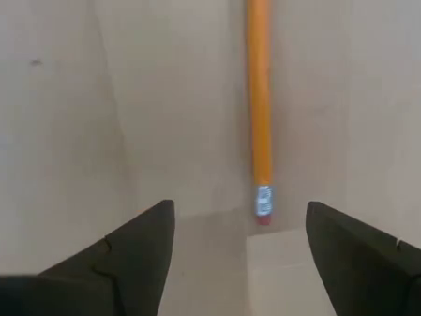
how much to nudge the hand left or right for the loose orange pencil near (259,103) right 0.6 cm
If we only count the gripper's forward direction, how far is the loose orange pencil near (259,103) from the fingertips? roughly 2.3 cm
